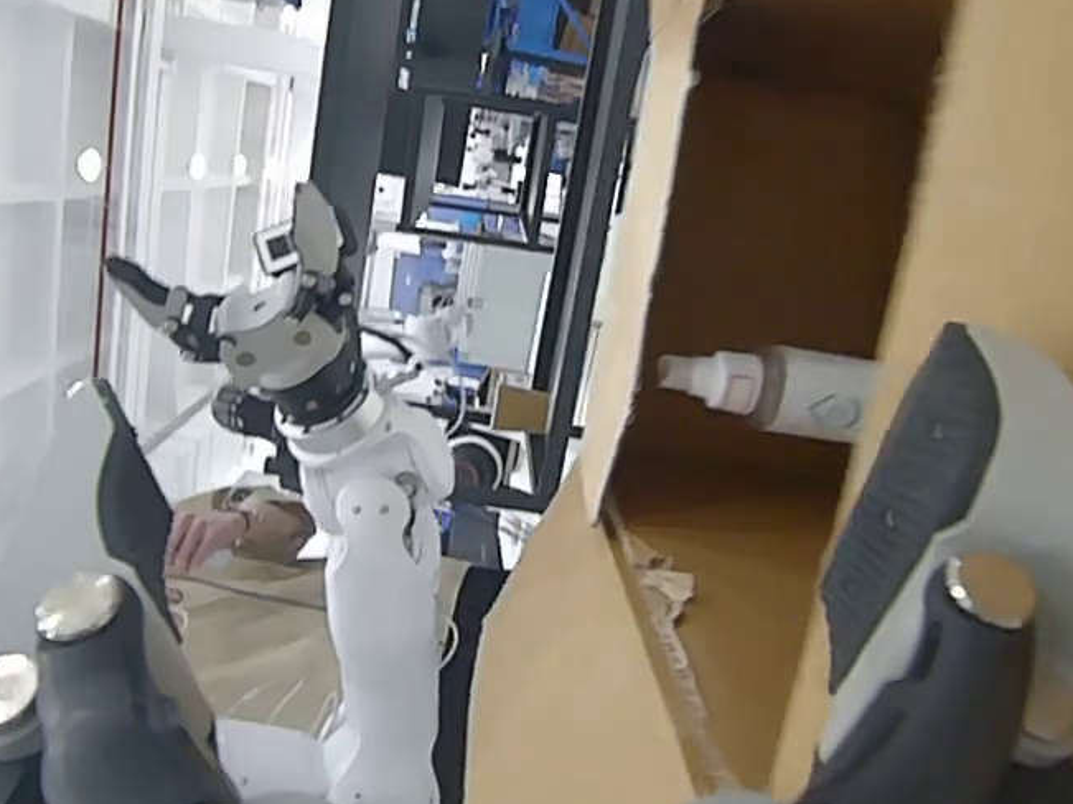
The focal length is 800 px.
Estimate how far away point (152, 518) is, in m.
0.10
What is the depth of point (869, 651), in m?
0.08
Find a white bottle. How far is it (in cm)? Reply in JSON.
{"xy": [790, 391], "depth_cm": 35.4}
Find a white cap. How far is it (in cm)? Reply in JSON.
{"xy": [724, 379], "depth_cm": 36.0}
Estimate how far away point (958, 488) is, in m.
0.08
